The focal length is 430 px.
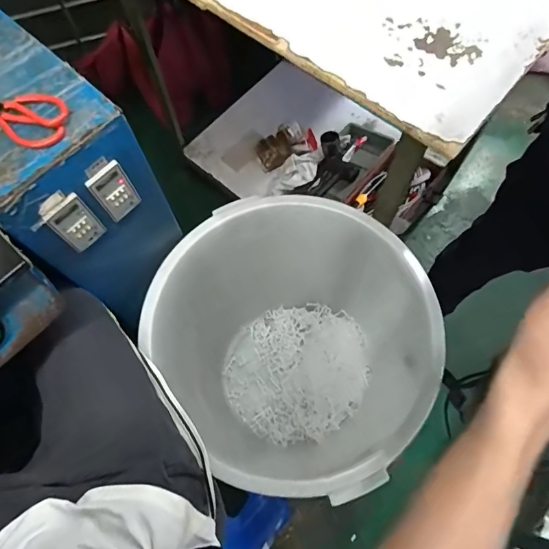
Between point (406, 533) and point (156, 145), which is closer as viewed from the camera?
point (406, 533)

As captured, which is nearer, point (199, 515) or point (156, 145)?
point (199, 515)

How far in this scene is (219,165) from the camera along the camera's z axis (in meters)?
1.370

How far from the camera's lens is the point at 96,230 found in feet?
1.965

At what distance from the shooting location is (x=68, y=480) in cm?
52.7

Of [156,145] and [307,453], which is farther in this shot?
[156,145]

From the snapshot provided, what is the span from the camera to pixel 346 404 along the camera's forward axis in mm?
1072

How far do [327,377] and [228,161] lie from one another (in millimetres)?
724

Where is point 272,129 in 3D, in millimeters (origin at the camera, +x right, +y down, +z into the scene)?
(-7, -453, 1348)

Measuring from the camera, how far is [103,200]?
22.30 inches

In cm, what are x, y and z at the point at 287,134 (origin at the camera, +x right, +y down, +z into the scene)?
(3.9, -43.2, 133.1)

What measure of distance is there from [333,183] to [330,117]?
25.5cm

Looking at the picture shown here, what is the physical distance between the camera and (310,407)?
1114 mm

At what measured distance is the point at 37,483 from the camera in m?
0.547

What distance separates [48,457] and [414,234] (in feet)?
3.863

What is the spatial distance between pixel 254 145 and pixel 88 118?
2.930 ft

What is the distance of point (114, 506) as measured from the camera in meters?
0.478

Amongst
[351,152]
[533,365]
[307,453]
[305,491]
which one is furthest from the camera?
[351,152]

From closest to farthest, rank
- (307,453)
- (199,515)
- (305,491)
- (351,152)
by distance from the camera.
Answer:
(199,515), (305,491), (307,453), (351,152)

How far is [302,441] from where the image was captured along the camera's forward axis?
112.5 cm

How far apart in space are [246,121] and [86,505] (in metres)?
1.159

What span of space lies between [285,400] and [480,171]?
38.09 inches

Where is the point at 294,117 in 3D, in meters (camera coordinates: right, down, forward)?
(0.060, -0.486, 1.334)
